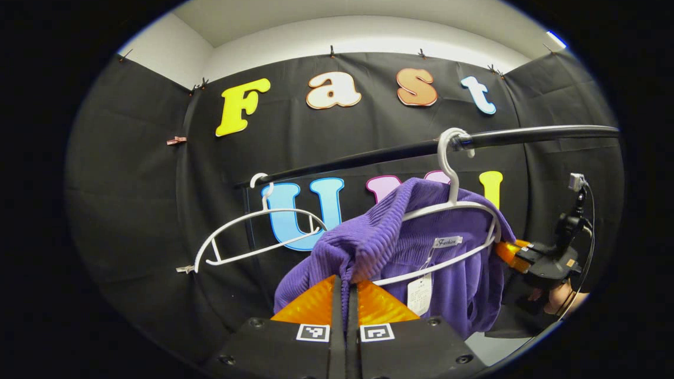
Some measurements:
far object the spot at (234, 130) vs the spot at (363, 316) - the spot at (234, 130)
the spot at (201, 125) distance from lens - 745 mm
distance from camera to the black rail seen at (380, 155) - 215 mm
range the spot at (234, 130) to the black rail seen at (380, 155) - 790 mm
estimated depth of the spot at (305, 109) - 737 mm
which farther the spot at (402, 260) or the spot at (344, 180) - the spot at (344, 180)
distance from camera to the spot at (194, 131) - 740 mm
